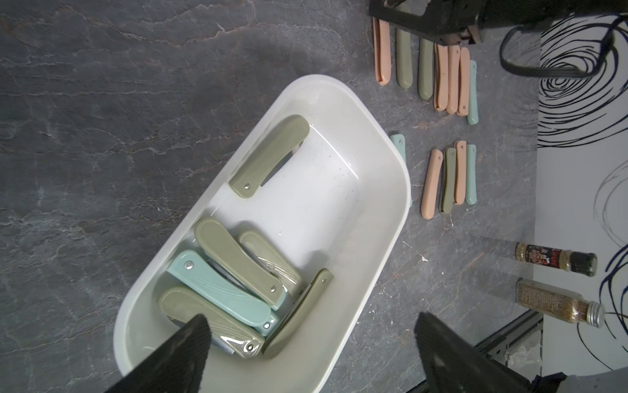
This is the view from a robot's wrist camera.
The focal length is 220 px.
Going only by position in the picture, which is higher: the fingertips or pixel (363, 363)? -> The fingertips.
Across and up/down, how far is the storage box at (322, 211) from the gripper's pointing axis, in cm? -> right 1.4, down 3.8
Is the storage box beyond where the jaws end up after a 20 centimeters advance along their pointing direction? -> No.
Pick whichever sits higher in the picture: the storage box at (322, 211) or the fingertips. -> The storage box at (322, 211).
